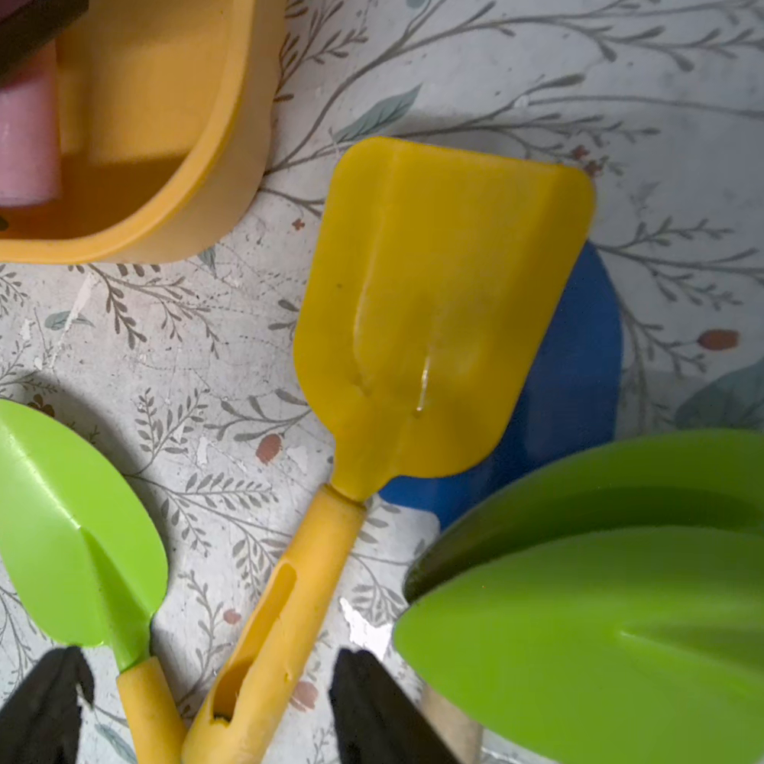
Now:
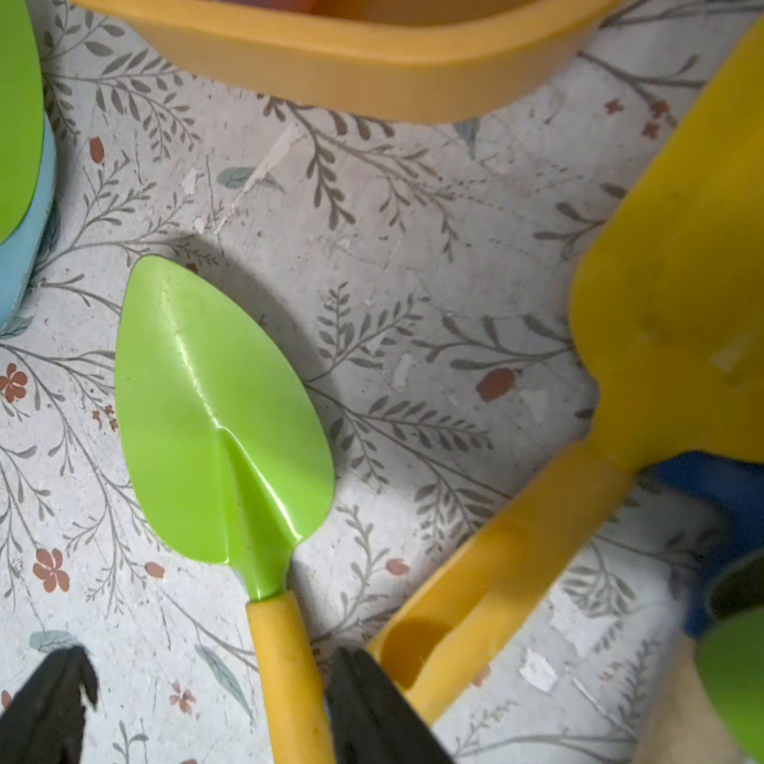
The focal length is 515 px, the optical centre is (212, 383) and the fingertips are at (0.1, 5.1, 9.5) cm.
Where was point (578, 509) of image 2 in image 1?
[328, 541]
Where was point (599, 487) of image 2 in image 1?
[337, 520]
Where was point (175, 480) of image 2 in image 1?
[51, 579]
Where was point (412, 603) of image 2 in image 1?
[238, 647]
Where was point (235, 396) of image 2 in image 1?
[80, 499]
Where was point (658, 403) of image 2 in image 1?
[371, 441]
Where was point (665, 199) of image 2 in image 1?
[331, 290]
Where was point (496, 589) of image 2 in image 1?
[279, 622]
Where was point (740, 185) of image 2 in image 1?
[379, 271]
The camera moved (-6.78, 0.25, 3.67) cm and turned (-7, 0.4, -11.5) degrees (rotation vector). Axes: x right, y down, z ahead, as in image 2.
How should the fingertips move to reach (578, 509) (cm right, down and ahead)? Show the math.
Match in image 1: (328, 541)
Lens distortion: small
Corrected for the turn = (328, 541) rotated by (7, -0.4, 11.5) degrees = (294, 493)
Disparity in x = 294 - 578 = -284 px
Pixels from centre = 294 - 212 = 82 px
Depth = (focal length · move right - pixels from centre · move ahead) / disparity = (515 · (-6.78) - 82 · 3.67) / (-284) = (-3491.7 - 300.94) / (-284) = -3792.64 / (-284) = 13.4 cm
Right of the camera ≈ 9.6 cm
Down from the camera ≈ 3.0 cm
From the fingertips = (right, down, depth) - fingertips = (9.6, 3.0, 13.4) - (0.1, 5.1, 9.5) = (9.5, -2.1, 3.9) cm
Would the fingertips close on that exact spot? no
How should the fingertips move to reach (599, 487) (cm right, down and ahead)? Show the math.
Match in image 1: (337, 520)
Lens distortion: small
Corrected for the turn = (337, 520) rotated by (7, -0.4, 11.5) degrees = (307, 476)
Disparity in x = 307 - 599 = -292 px
Pixels from centre = 307 - 212 = 95 px
Depth = (focal length · move right - pixels from centre · move ahead) / disparity = (515 · (-6.78) - 95 · 3.67) / (-292) = (-3491.7 - 348.65) / (-292) = -3840.35 / (-292) = 13.2 cm
Right of the camera ≈ 10.0 cm
Down from the camera ≈ 2.5 cm
From the fingertips = (right, down, depth) - fingertips = (10.0, 2.5, 13.2) - (0.1, 5.1, 9.5) = (9.9, -2.6, 3.7) cm
Would the fingertips close on that exact spot? no
